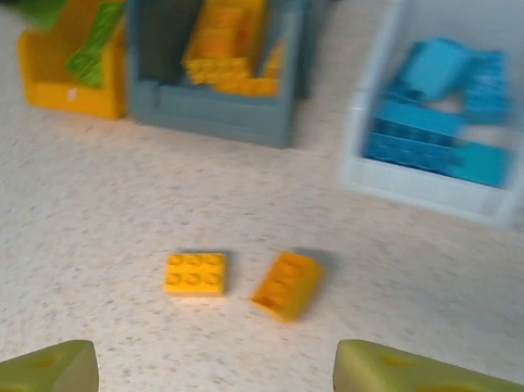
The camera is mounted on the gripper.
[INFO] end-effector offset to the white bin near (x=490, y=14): Right by 22.1 centimeters, then up by 5.9 centimeters, then forward by 29.9 centimeters.
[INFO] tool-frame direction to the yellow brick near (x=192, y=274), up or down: Down.
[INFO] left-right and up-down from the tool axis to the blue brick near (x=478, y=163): Right by 19.2 centimeters, then down by 3.6 centimeters.
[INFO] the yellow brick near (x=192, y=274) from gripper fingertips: 24.5 centimeters.
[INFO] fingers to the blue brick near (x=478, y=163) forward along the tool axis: 21.7 centimeters.
